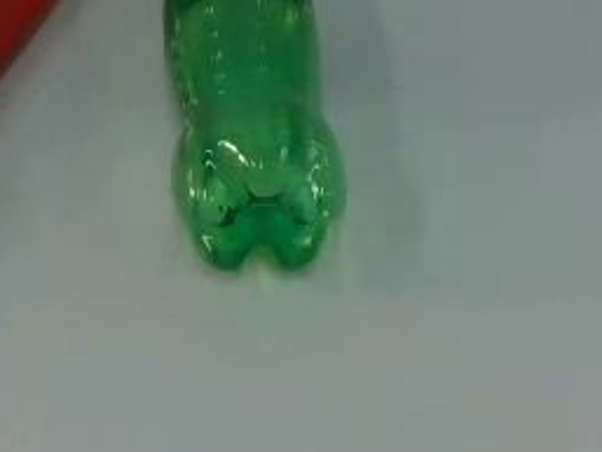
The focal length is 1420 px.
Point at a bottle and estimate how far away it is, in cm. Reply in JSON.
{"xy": [261, 181], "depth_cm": 47.8}
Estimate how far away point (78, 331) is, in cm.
49.9
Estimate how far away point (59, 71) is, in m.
0.592
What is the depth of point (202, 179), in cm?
48.6
